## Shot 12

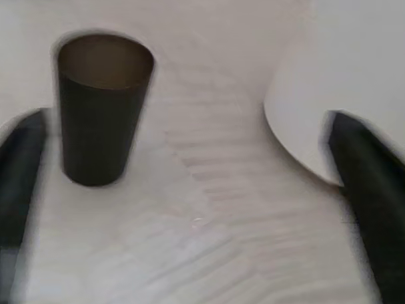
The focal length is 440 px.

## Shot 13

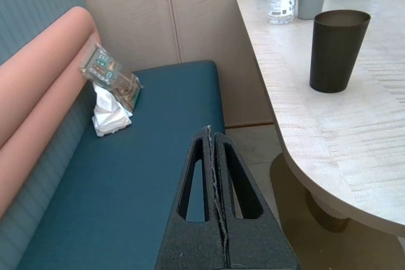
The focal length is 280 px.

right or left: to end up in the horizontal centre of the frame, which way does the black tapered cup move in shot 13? Left
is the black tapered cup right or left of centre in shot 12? Left
